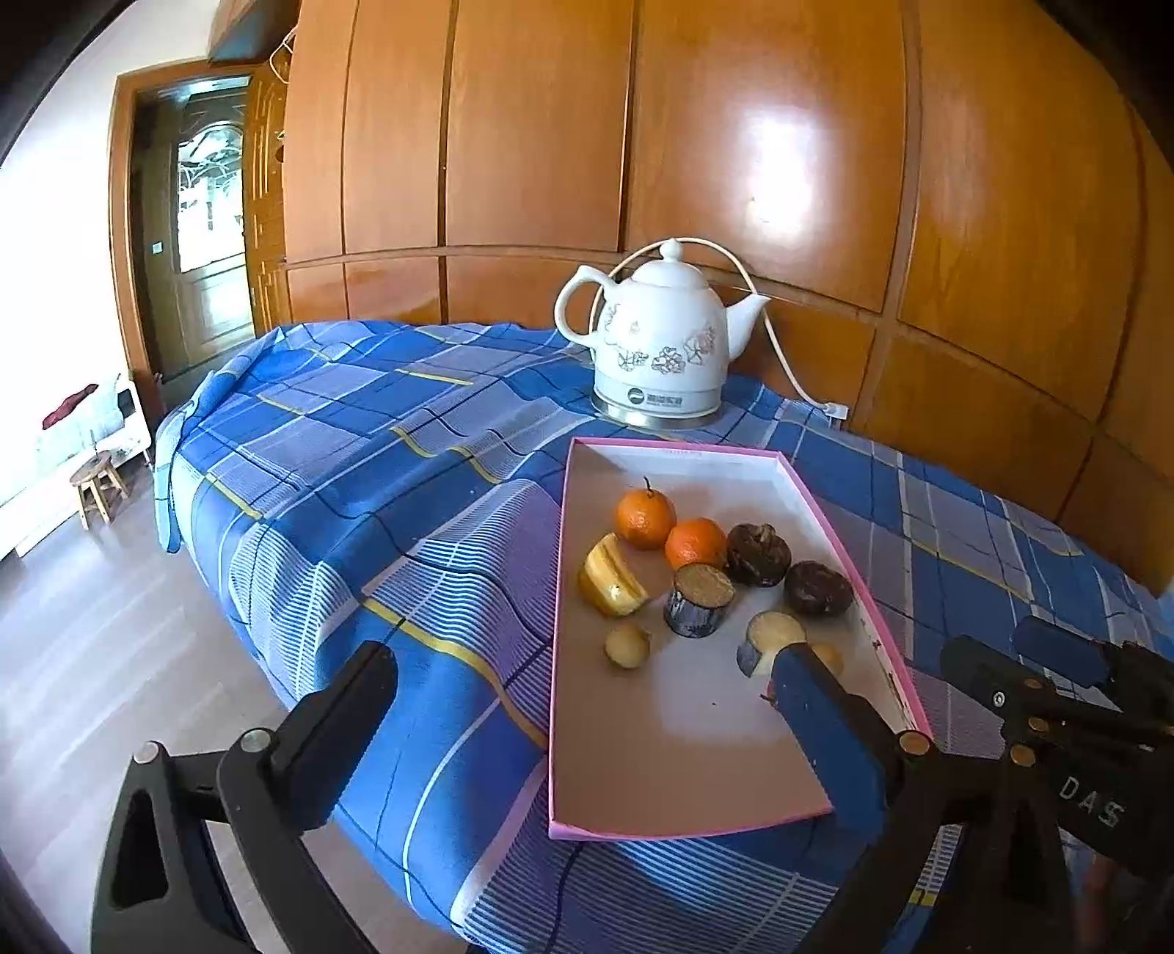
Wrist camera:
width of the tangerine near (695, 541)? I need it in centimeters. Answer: About 2.7 cm.
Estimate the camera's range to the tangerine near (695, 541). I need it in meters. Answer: Roughly 0.260 m.
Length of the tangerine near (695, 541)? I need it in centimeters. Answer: It's about 3.8 cm long.
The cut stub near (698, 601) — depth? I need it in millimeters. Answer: 228 mm from the camera.
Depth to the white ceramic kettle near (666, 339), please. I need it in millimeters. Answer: That's 409 mm.
